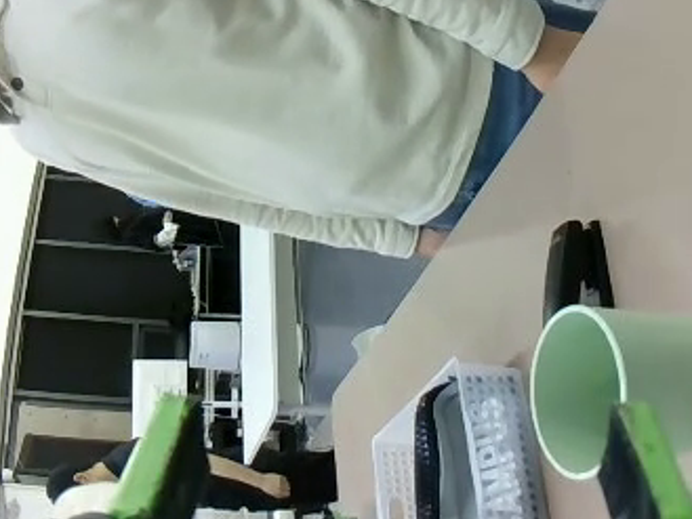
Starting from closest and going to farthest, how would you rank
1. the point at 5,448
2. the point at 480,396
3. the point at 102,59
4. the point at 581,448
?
the point at 581,448, the point at 480,396, the point at 102,59, the point at 5,448

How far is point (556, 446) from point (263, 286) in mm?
1939

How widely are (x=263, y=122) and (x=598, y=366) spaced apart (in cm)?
54.0

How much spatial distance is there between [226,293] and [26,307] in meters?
1.614

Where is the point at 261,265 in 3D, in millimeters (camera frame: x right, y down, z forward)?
(-262, 21, 2353)

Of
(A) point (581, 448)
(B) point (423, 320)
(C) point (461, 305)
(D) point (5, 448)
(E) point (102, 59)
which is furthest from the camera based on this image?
(D) point (5, 448)

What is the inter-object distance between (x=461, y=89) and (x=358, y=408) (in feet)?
2.005

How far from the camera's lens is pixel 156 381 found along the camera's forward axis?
16.177 ft

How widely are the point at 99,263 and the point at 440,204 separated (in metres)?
5.213

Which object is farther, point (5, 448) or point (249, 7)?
point (5, 448)

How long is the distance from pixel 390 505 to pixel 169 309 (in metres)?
5.070

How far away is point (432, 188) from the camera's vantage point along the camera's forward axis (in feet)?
3.092

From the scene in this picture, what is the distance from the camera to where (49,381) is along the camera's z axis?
217.90 inches

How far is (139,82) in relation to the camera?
79.7 centimetres

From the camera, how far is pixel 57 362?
5.569 m

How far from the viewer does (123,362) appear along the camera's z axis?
5653 mm

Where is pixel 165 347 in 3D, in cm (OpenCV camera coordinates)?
(-139.4, 69.6, 573.3)

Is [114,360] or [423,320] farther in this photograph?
[114,360]

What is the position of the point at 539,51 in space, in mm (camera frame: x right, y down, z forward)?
(221, -235, 822)

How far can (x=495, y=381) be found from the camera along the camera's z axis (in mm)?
722

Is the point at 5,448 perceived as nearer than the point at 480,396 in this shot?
No

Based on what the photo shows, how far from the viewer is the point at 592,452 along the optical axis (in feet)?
1.257

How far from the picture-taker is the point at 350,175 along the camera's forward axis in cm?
90.4
